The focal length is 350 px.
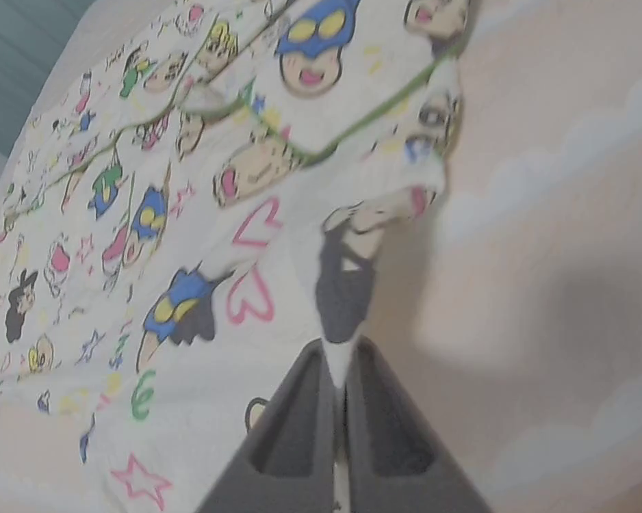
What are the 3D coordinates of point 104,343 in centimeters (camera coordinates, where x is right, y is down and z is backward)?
(-11.2, 5.1, -17.4)

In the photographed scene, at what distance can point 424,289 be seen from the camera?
0.112 meters

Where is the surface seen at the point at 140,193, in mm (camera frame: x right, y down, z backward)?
(-116, -36, -212)

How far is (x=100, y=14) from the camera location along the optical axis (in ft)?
2.302

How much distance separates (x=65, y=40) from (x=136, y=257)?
1.895m

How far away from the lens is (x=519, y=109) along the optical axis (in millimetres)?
112

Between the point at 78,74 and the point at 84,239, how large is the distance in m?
0.488

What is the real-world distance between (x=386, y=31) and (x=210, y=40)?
17.6 centimetres

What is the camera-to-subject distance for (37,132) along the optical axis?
0.495 meters

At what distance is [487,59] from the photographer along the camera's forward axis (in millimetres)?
122

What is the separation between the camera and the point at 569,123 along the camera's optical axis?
0.330 feet

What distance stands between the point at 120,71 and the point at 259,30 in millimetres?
246

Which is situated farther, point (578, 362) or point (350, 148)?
point (350, 148)

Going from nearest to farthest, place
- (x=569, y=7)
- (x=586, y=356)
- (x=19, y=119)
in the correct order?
(x=586, y=356) → (x=569, y=7) → (x=19, y=119)

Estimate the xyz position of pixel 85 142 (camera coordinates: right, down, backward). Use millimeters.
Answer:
(-242, -103, -310)

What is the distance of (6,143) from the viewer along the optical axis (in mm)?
1705

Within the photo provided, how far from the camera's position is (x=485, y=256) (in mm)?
106

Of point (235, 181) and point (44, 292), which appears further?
point (44, 292)

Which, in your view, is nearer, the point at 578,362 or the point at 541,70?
the point at 578,362

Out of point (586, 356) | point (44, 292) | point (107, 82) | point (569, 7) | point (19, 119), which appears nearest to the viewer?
point (586, 356)

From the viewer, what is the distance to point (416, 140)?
0.366 ft

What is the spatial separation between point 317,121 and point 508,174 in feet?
0.263

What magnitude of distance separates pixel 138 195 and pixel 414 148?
18.1 centimetres
